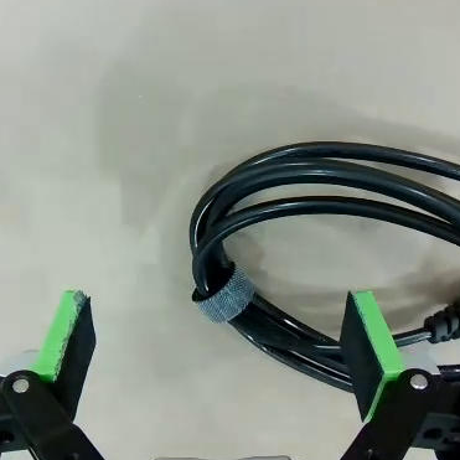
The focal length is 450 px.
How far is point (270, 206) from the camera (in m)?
0.158
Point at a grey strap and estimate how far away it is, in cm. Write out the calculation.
Pixel: (223, 294)
Opposite edges: (207, 316), (251, 280)
Apparent span = sqrt((251 - 207)^2 + (316 - 280)^2) = 57 px
Actual span ≈ 2.1 cm
Depth = focal length * actual span / apparent span = 450 * 2.1 / 57 = 16.6 cm
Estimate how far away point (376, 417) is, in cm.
8.2
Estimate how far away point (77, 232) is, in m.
0.177
